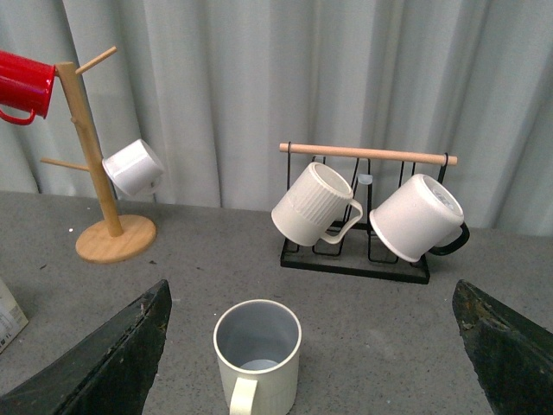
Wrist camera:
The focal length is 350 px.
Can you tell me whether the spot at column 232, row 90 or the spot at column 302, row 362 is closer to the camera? Looks like the spot at column 302, row 362.
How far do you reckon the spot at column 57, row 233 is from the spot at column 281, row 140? It comes to 44.1 centimeters.
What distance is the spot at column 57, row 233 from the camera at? Looks like 62.4 centimeters.
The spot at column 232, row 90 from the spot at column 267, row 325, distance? Best guess: 39.4 centimeters.
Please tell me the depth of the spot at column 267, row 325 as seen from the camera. Roughly 36.9 centimeters from the viewpoint.
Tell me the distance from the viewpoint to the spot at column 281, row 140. Somewhere near 60.3 centimeters.
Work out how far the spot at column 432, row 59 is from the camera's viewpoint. Somewhere near 52.3 centimeters.
